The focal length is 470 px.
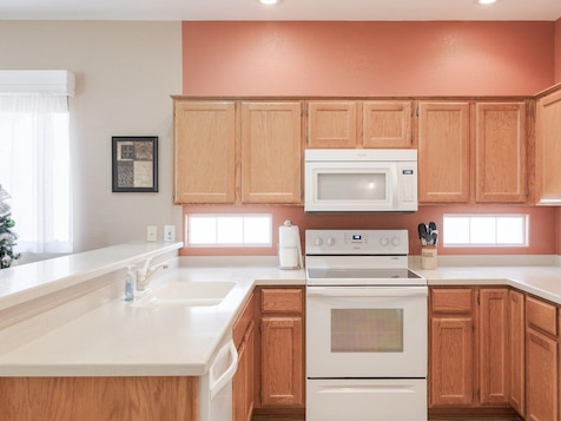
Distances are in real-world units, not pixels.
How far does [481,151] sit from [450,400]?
5.28 ft

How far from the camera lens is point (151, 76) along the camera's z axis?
136 inches

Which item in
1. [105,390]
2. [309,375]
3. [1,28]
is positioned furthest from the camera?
[1,28]

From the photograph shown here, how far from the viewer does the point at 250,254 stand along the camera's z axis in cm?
349

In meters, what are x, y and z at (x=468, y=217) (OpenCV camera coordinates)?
(1.42, 0.05, 3.54)

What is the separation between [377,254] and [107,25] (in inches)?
103

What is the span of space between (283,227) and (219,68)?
1283 millimetres

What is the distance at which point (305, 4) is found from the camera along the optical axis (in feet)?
10.3

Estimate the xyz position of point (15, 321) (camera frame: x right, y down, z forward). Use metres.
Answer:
(-0.80, 0.33, 1.40)

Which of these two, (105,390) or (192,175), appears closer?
(105,390)

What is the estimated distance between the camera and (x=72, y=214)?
11.3ft

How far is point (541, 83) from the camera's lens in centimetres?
346

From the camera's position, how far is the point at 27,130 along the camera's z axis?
3417 millimetres

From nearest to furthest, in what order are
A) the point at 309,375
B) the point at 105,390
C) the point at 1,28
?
1. the point at 105,390
2. the point at 309,375
3. the point at 1,28

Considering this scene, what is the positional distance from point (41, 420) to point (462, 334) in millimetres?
2396

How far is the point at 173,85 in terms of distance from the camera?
3439mm

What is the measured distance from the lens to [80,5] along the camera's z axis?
3.16m

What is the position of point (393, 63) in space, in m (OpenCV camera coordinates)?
(0.84, -1.10, 3.45)

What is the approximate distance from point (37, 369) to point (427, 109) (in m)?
2.73

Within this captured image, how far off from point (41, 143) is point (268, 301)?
2.06m

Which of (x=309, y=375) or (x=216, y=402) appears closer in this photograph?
(x=216, y=402)

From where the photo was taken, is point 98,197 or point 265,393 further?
point 98,197

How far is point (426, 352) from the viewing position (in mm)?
2855
